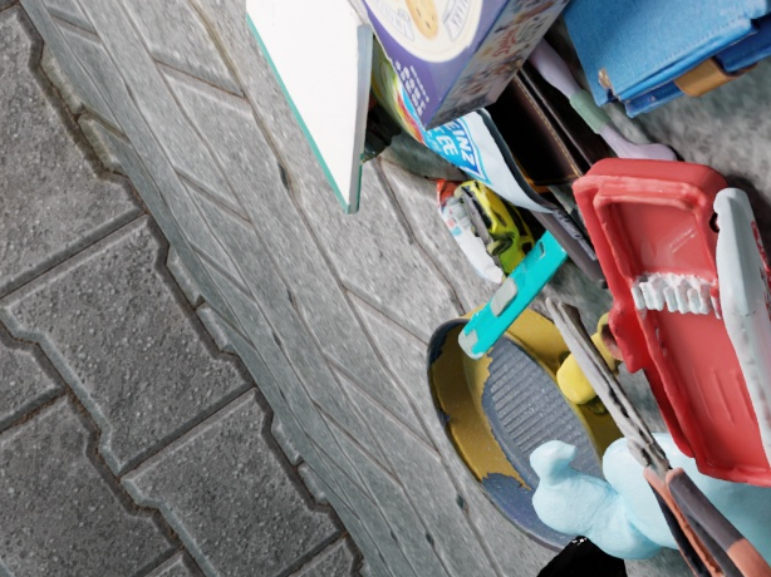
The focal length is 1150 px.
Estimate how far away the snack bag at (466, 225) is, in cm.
79.7
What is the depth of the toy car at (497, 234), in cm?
72.4
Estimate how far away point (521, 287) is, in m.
0.703
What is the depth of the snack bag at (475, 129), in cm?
65.1
